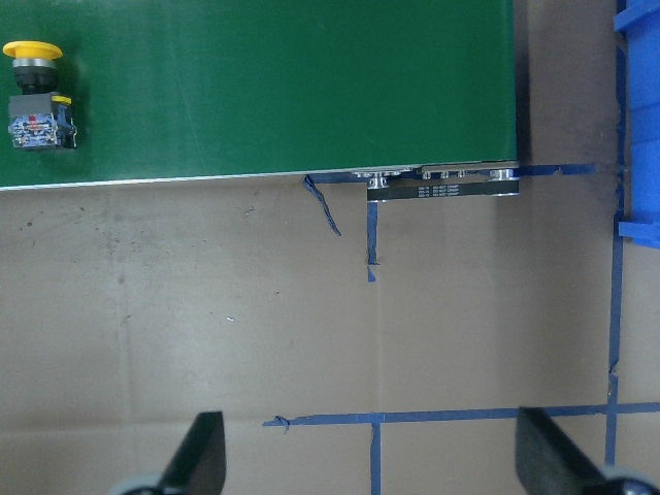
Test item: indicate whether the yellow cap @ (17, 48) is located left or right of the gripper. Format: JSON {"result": "left"}
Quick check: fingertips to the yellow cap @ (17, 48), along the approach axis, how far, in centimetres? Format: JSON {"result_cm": 22.4}
